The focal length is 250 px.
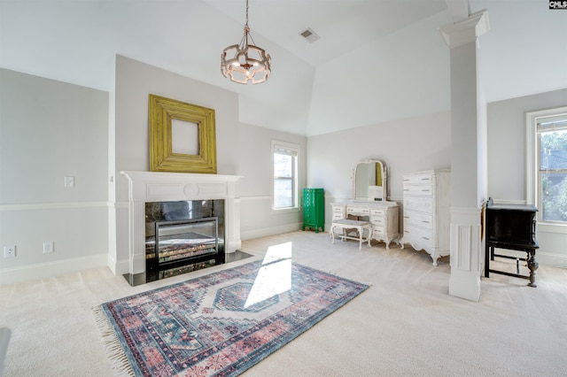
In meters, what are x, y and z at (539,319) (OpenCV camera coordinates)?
(2.23, 1.14, 2.14)

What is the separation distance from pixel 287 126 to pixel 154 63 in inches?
120

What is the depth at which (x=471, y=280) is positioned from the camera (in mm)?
2498

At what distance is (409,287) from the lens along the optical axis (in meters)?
2.82

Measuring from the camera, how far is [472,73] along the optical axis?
2.46 metres

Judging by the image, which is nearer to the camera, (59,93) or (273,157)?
(59,93)

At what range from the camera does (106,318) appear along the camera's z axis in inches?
85.4

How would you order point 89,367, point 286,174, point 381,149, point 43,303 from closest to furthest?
point 89,367, point 43,303, point 381,149, point 286,174

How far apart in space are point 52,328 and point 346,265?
10.5ft

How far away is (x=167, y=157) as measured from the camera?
11.5 ft

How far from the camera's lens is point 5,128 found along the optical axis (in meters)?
2.89

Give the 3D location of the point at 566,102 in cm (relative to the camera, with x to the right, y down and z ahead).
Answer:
(392, -120, 339)

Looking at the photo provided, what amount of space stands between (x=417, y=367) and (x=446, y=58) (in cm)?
399

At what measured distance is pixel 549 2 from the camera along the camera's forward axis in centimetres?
245

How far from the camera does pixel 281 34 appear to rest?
143 inches

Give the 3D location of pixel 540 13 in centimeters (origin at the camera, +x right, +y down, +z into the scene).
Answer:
(268, -182, 255)

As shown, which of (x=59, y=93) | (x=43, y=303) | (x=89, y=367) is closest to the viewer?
(x=89, y=367)

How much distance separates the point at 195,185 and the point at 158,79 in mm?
1596

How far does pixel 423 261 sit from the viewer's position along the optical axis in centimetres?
378

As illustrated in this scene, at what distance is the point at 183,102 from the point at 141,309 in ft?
9.31

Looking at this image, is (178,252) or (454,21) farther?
(178,252)

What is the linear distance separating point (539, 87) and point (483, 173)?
156 cm

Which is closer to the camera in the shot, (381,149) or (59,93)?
(59,93)
